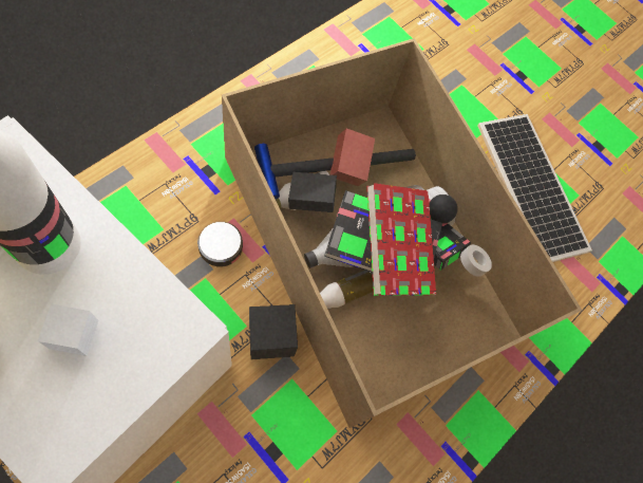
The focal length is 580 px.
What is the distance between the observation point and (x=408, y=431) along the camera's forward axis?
1065 mm

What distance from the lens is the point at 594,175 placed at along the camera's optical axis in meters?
1.331

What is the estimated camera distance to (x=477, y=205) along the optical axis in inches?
44.42

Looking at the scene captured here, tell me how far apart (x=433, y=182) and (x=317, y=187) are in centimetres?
29.3

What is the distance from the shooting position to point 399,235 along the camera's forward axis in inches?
38.32

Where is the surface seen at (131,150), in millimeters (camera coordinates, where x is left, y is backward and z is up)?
(390, -1209, 188)

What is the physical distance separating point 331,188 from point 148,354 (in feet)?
1.567

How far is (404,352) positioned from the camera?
111.6 cm

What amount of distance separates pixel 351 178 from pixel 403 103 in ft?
0.765

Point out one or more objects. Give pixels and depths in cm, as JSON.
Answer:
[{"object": "ball", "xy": [442, 208], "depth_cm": 108.2}, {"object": "book", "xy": [400, 241], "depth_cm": 97.2}, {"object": "bottle", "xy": [3, 192], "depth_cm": 61.6}]

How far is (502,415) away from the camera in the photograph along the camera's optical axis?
1.096 metres

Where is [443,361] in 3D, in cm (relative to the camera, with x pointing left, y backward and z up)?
(-23.8, -111.9, -23.3)

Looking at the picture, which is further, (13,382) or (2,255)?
(2,255)

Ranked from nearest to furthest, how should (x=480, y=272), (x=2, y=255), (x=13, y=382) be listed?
(x=13, y=382), (x=2, y=255), (x=480, y=272)

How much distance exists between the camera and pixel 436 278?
1.182m

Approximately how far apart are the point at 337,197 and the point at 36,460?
721mm

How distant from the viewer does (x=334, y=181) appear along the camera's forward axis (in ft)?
3.685

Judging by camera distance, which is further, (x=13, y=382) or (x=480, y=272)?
(x=480, y=272)
